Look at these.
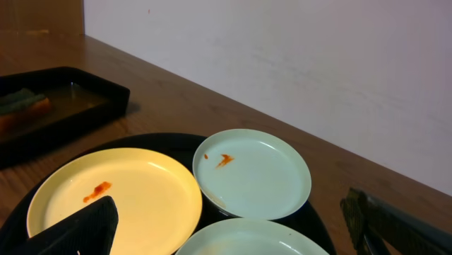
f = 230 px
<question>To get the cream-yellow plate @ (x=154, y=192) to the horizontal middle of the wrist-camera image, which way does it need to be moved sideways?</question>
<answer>right</answer>
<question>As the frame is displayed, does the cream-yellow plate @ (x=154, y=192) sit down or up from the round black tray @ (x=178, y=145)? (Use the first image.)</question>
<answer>down</answer>
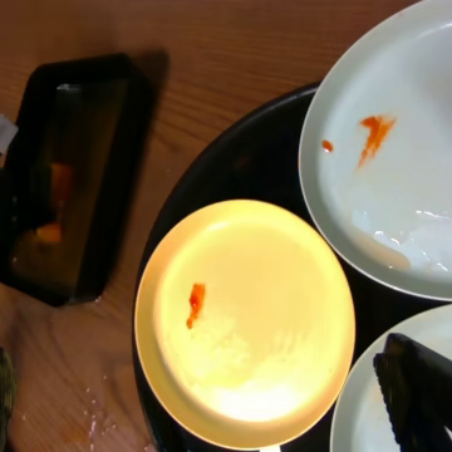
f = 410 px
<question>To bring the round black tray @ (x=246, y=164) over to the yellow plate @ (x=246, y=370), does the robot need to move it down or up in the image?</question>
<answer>down</answer>
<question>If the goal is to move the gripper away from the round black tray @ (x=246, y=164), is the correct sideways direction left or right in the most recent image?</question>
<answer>left</answer>
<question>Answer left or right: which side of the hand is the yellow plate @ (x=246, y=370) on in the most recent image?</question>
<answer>right</answer>
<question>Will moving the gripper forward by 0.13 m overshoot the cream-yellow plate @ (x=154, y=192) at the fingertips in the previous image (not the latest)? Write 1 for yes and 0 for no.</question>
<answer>0</answer>
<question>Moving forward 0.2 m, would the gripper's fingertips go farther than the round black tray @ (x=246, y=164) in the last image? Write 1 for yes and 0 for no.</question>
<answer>0</answer>
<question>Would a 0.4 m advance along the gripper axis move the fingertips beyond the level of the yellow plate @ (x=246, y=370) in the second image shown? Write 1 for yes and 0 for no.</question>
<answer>1</answer>
